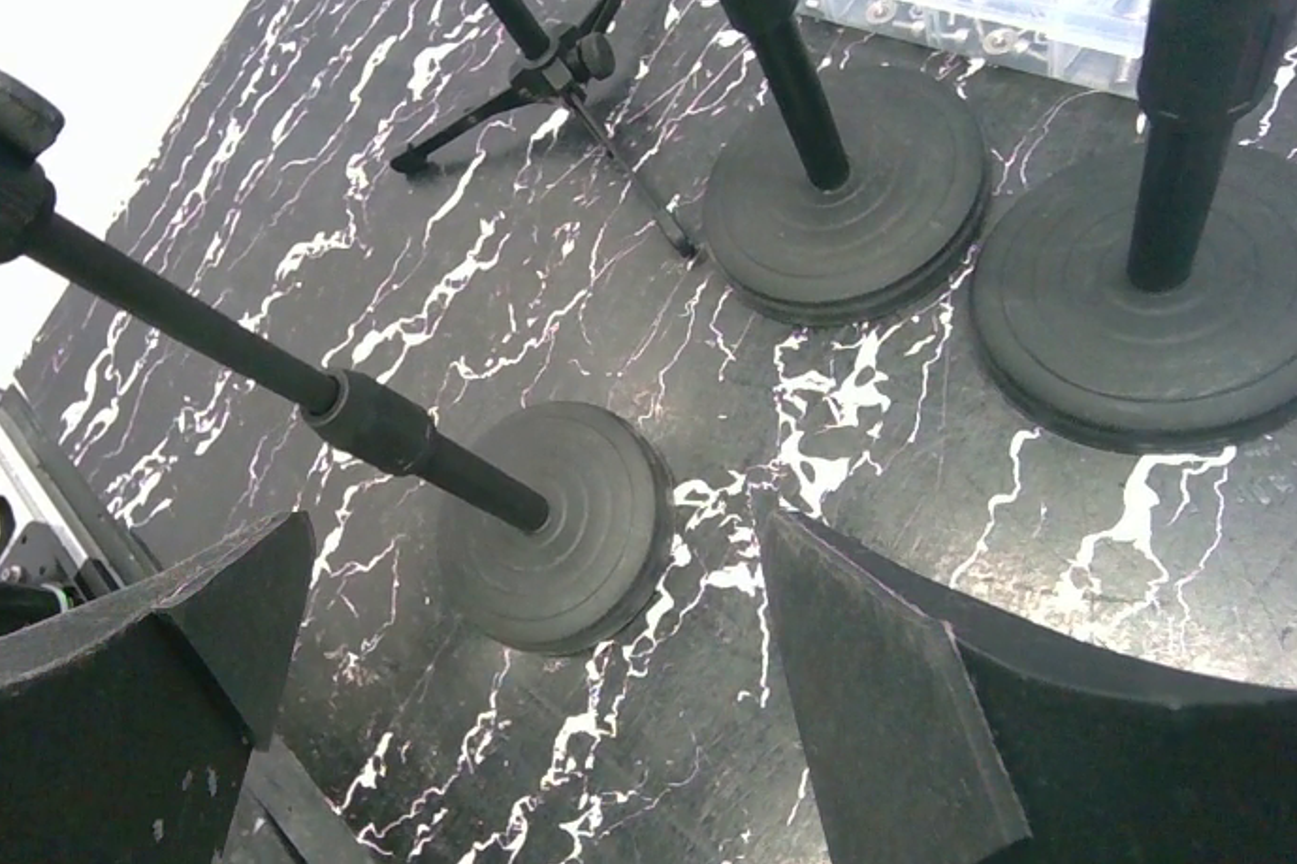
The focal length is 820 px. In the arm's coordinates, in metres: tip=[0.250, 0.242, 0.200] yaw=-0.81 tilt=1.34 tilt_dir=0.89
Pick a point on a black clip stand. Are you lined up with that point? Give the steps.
Black clip stand: pixel (569, 57)
Going straight down, the gripper lands at: (789, 660)
Error right in the picture ≈ -0.054 m
Error up in the picture ≈ 0.287 m
Picture right, in the arm's axes = (cos(yaw), sin(yaw)) = (cos(-0.81), sin(-0.81)) = (0.689, -0.724)
Picture up, in the arm's axes = (-sin(yaw), cos(yaw)) = (0.724, 0.689)
Move = error right × picture right + error up × picture up = -0.054 × (0.689, -0.724) + 0.287 × (0.724, 0.689) = (0.171, 0.237) m
Target = tip + move = (0.250, 0.242) + (0.171, 0.237) = (0.421, 0.479) m
Length of the move = √(0.171² + 0.237²) = 0.292 m
Lined up (within 0.02 m)? 0.292 ≥ 0.02, so no
